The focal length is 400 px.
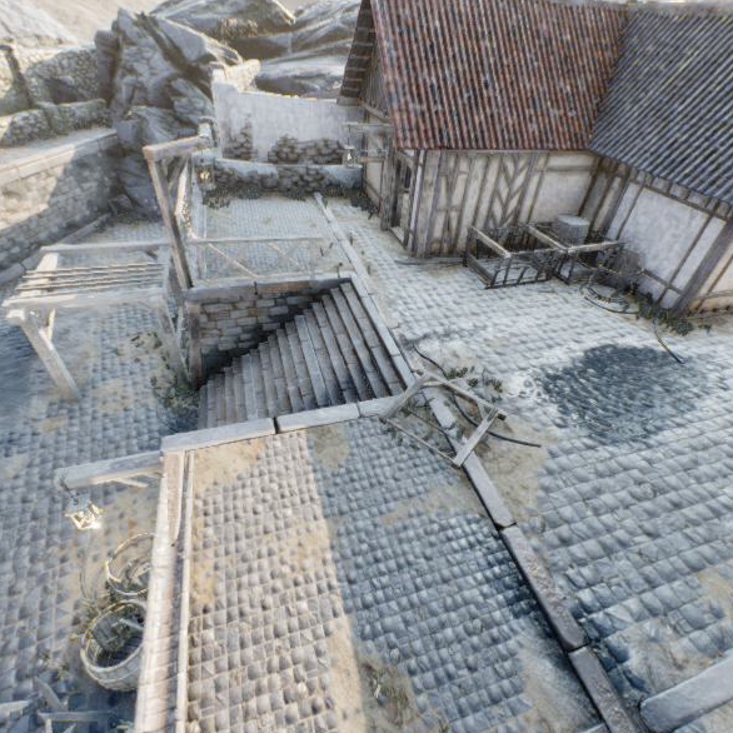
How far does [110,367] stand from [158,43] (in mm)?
17808

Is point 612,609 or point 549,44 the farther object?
point 549,44

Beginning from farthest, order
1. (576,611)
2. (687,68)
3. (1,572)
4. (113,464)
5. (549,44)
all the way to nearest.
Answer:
(549,44) > (687,68) > (1,572) > (113,464) > (576,611)

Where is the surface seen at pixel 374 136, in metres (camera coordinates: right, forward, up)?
(0.29, 13.00, 7.57)

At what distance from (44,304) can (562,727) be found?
11570mm

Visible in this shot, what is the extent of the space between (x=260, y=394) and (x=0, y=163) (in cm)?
1509

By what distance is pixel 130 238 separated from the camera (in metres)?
18.6

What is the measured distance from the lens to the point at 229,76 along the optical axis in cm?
1827

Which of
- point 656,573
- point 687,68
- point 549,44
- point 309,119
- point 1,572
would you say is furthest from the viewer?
point 309,119

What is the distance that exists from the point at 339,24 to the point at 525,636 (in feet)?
98.5

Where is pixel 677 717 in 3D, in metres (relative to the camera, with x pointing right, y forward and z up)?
(3.13, 4.01, -3.51)

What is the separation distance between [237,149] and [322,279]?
303 inches

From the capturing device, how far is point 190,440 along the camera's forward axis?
6.26m

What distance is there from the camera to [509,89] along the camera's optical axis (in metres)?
9.84

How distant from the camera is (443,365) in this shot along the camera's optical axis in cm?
788

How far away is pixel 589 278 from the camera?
1090cm

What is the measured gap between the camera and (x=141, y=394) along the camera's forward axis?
11.4 metres

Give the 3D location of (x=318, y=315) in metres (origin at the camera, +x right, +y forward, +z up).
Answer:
(-1.21, 10.26, 1.31)

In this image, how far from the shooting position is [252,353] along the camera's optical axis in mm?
10991

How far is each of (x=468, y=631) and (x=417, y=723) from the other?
39.7 inches

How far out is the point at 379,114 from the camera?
37.5 feet

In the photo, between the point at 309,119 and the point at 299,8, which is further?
the point at 299,8

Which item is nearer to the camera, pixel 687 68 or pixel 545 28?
pixel 687 68
